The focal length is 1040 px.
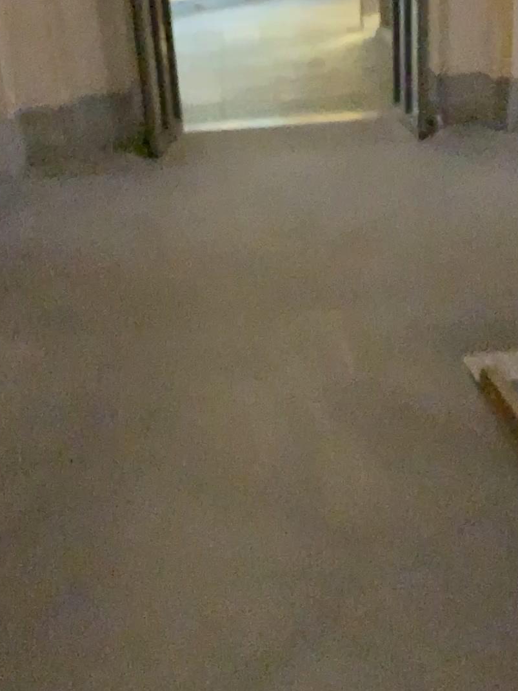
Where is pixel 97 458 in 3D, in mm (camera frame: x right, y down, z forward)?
(-484, 338, 3184)

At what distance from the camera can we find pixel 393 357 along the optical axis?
146 inches

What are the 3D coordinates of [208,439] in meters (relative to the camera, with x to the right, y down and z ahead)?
(-0.15, 0.29, 3.25)

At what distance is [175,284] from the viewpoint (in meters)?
4.52

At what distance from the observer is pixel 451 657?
227 cm

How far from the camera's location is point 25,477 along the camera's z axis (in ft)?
10.2

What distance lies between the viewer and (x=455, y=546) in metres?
2.63

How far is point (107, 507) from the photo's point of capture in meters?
2.92

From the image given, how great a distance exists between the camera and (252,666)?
229 cm

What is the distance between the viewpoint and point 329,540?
2696mm

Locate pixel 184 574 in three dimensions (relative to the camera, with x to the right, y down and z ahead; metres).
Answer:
(-0.18, 0.56, 2.61)

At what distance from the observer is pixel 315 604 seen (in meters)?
2.47
